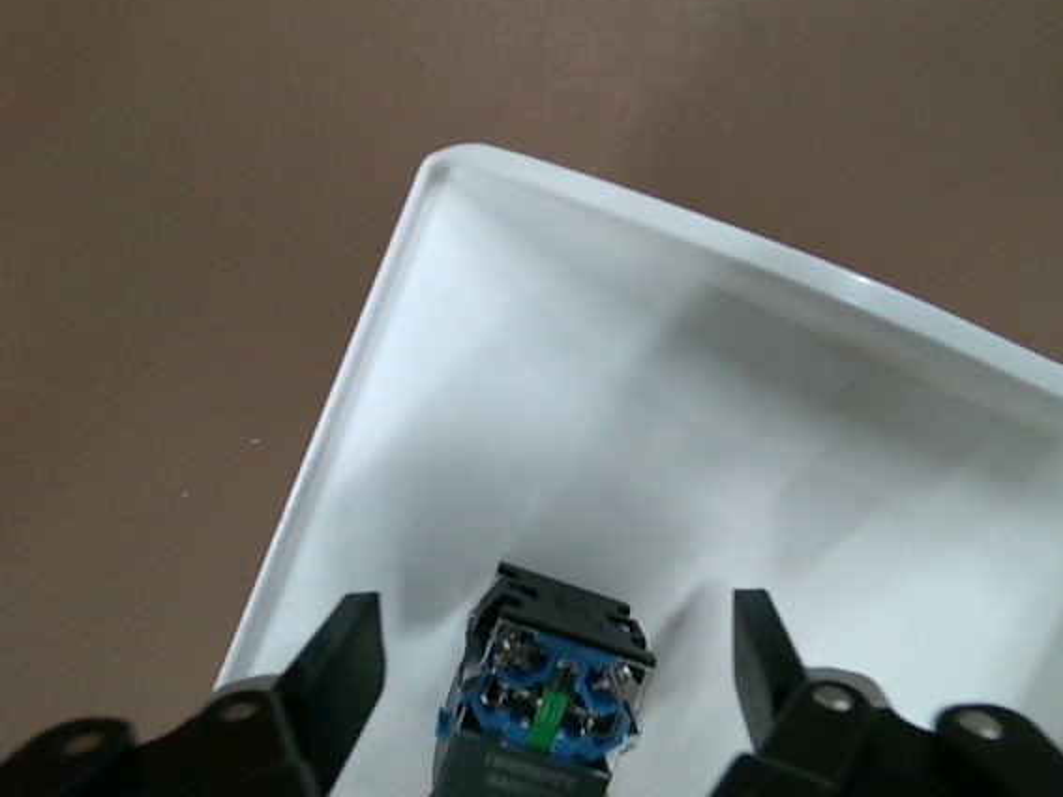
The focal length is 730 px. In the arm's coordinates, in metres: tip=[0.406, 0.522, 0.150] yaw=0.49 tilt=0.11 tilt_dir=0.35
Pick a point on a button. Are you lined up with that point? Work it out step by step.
Button: pixel (544, 694)
Spot straight below the gripper: (556, 614)
Offset right in the picture ≈ -0.003 m
Offset up in the picture ≈ -0.004 m
Picture right, in the arm's axes = (cos(yaw), sin(yaw)) = (cos(0.49), sin(0.49)) = (0.882, 0.471)
Picture up, in the arm's axes = (-sin(yaw), cos(yaw)) = (-0.471, 0.882)
Move = offset right × picture right + offset up × picture up = -0.003 × (0.882, 0.471) + (-0.004) × (-0.471, 0.882) = (-0.001, -0.005) m
Target = tip + move = (0.406, 0.522) + (-0.001, -0.005) = (0.405, 0.517) m
Length of the move = √((-0.001)² + (-0.005)²) = 0.005 m
Lined up (within 0.02 m)? 0.005 < 0.02, so yes
